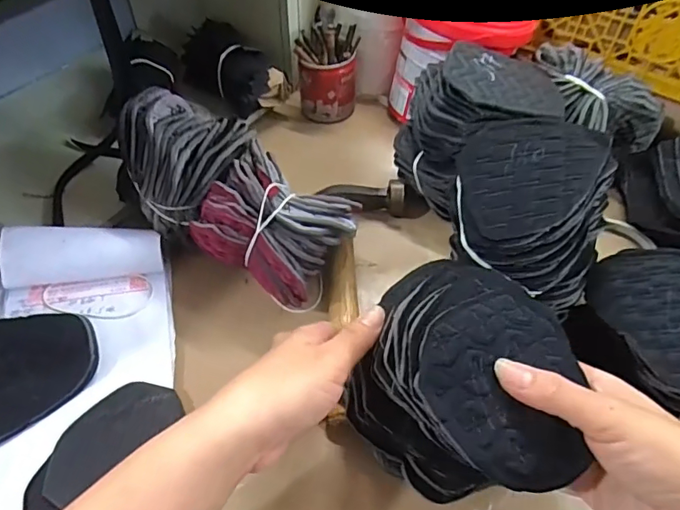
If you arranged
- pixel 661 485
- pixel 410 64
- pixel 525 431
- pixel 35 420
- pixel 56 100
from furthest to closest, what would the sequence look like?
pixel 56 100
pixel 410 64
pixel 35 420
pixel 525 431
pixel 661 485

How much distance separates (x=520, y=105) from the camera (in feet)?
1.339

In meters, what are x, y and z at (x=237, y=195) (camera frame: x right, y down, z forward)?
(-0.077, -0.044, 0.370)

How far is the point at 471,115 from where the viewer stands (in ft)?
1.368

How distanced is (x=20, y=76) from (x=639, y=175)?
0.692 metres

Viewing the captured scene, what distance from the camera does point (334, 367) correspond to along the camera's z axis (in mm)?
264

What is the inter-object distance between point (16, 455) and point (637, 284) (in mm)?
451

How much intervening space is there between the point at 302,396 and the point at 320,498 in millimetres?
116

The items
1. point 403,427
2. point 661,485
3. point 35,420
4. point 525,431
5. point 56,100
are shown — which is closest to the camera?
point 661,485

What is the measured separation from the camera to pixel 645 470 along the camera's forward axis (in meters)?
0.234

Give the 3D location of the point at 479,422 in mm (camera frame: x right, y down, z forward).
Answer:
(73, 88, 260)

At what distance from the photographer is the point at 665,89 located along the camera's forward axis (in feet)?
1.589

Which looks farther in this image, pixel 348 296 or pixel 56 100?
pixel 56 100

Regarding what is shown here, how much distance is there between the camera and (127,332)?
38.0cm

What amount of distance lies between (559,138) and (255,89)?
307mm

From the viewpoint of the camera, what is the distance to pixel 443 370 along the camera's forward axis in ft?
0.847

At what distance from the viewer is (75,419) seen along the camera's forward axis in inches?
13.39

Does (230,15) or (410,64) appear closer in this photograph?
(410,64)

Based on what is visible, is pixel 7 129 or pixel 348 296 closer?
pixel 348 296

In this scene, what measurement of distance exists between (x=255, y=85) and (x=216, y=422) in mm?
387

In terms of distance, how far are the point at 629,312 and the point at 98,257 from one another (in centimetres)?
41.0

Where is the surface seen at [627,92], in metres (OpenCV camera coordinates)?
(0.248, -0.139, 0.455)

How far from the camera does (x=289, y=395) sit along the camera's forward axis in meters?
0.245
